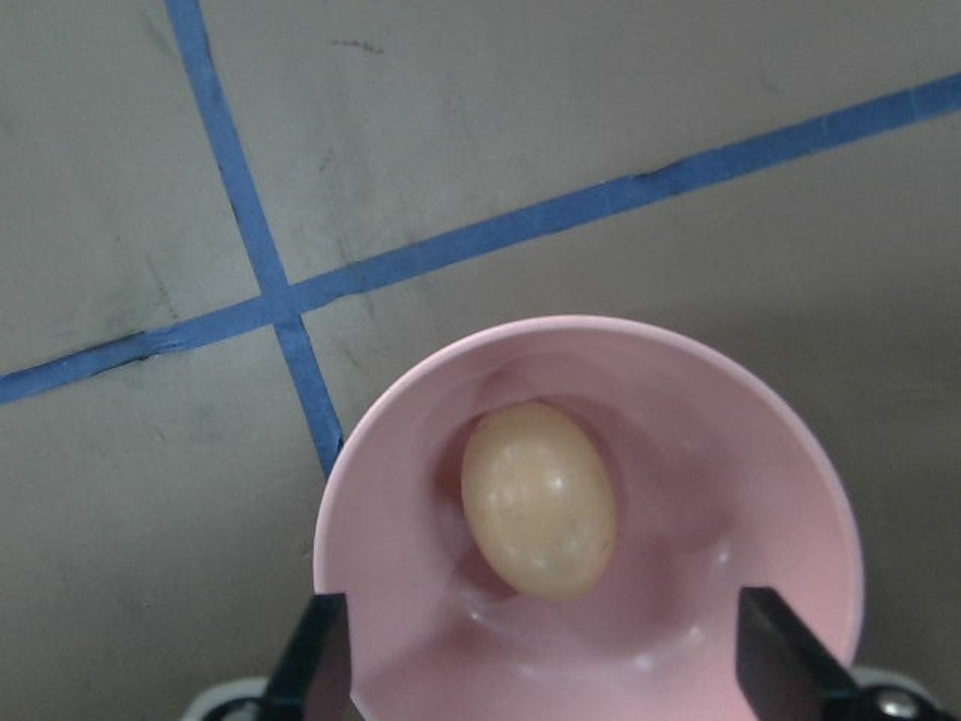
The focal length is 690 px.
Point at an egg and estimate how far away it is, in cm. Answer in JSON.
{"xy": [535, 484], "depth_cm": 19.3}
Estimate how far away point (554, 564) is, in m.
0.193
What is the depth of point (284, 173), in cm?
22.7
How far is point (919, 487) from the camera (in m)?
0.211
